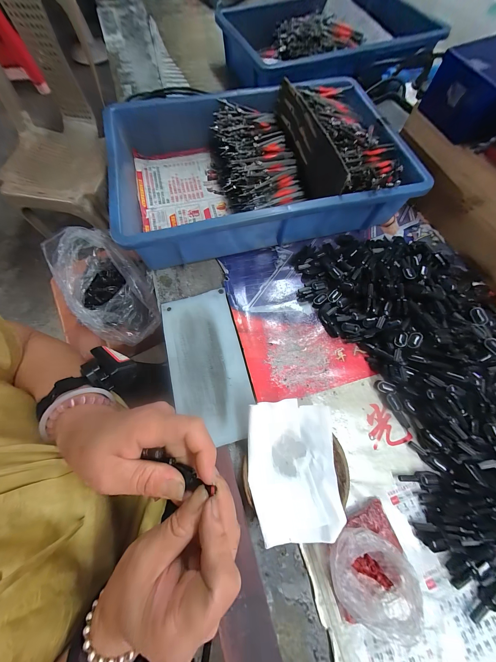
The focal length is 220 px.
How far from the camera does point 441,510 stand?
228 millimetres

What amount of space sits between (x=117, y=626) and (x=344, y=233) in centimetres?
48.7

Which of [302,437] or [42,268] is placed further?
[42,268]

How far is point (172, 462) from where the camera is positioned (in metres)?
0.171

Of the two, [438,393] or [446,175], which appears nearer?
[438,393]

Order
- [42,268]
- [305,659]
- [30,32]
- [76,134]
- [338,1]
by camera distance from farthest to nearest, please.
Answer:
1. [42,268]
2. [76,134]
3. [30,32]
4. [338,1]
5. [305,659]

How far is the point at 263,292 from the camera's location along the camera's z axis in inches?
13.01

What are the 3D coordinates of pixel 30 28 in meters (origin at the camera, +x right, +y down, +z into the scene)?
(-0.679, -0.945, 0.690)

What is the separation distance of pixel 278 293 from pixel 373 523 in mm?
282

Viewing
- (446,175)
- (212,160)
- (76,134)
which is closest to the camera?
(446,175)

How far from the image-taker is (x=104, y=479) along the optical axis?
0.155 metres

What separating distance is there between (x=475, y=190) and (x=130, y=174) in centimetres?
55.2

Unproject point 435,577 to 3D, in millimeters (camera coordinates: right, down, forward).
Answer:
(187, 247, 221)

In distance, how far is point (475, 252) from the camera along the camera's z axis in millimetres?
346

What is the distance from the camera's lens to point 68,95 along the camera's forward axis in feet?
2.665

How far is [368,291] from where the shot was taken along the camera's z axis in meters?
0.295

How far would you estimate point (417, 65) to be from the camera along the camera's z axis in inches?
18.05

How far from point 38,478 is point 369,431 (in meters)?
0.339

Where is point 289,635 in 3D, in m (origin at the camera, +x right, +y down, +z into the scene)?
(0.039, 0.283, 0.205)

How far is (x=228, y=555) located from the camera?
13.4 centimetres

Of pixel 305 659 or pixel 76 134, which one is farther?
pixel 76 134

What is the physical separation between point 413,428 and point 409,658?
19.7 centimetres

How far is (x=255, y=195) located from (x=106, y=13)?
0.963m
